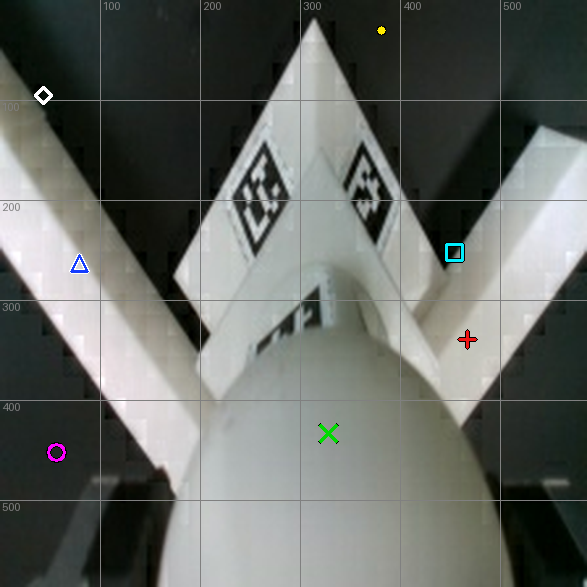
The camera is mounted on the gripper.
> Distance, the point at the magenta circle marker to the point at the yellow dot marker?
18.9 centimeters
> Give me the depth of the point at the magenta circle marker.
20.5 centimeters
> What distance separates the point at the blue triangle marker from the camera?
15.5 centimeters
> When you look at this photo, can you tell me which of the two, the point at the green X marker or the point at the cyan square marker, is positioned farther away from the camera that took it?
The point at the cyan square marker
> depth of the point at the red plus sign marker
16.3 centimeters
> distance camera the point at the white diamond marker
17.4 centimeters
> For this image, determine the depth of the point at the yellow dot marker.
17.2 centimeters
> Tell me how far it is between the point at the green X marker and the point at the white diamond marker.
16.7 centimeters
